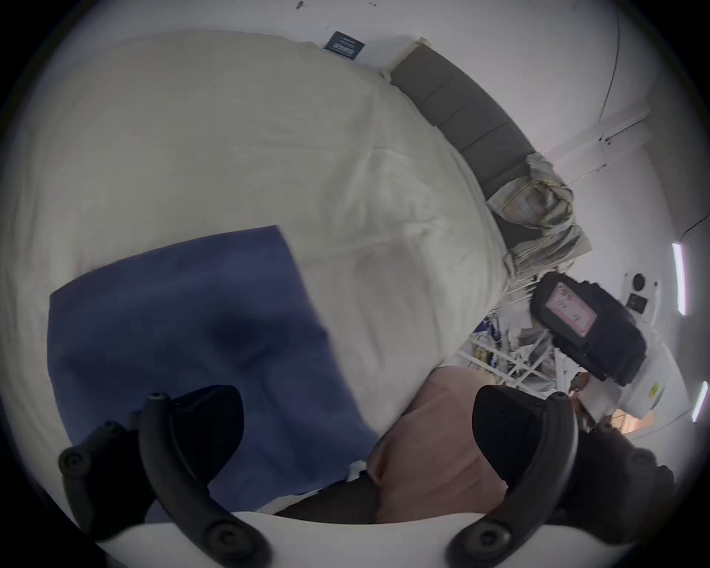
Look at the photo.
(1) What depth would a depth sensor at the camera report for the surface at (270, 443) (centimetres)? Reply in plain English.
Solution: Approximately 12.4 cm.
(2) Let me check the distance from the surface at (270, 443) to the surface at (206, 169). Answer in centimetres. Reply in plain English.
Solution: Estimated: 25.5 cm.
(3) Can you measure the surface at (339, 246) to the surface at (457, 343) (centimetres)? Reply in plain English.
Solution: Around 26.1 cm.
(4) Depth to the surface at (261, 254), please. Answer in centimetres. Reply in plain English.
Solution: Its depth is about 16.7 cm.
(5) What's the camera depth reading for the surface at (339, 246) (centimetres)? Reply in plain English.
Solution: About 22.7 cm from the camera.
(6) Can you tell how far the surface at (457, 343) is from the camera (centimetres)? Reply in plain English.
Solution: It's roughly 32.7 cm from the lens.
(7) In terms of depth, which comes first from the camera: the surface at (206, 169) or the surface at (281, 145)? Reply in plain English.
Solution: It looks like the surface at (206, 169) is nearer.
